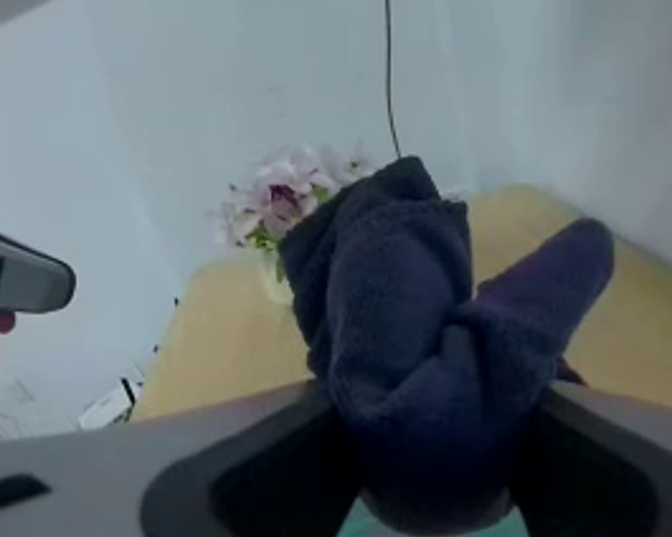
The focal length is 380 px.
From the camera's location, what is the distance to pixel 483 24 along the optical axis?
579 millimetres

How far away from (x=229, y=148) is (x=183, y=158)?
0.096 m

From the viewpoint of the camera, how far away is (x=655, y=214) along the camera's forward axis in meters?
0.347

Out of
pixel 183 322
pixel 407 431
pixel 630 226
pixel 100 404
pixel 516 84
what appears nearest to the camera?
pixel 407 431

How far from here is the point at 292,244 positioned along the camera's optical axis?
13.9cm

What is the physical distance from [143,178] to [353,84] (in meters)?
0.467

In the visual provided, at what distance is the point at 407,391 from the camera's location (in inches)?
3.50

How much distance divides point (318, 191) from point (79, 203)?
666 mm

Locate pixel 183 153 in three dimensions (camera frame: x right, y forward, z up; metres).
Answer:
(-0.308, 0.740, 0.217)

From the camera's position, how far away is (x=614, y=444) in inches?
2.33

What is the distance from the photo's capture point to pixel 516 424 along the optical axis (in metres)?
0.084

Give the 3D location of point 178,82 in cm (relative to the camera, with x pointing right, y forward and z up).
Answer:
(-31.3, 67.3, 33.7)

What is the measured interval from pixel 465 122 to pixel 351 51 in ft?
0.873

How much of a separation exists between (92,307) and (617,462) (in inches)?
42.98

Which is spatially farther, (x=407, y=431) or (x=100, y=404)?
(x=100, y=404)

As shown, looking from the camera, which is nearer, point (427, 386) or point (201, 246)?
point (427, 386)

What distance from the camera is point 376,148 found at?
73.7 centimetres

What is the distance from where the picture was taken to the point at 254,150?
2.433ft

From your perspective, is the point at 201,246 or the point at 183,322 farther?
the point at 201,246

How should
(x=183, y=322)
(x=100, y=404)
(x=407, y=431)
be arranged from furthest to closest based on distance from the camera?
(x=100, y=404)
(x=183, y=322)
(x=407, y=431)

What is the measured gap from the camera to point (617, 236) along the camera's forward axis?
16.82 inches

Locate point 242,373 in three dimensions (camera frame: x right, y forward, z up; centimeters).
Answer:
(-10.1, 42.1, -11.2)

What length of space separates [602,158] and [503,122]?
0.301 meters
